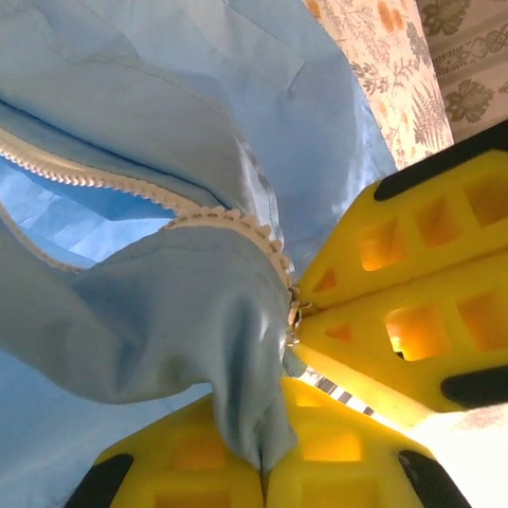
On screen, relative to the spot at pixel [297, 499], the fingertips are higher.
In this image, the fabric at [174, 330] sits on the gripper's left.
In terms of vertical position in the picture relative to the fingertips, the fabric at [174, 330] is further up.
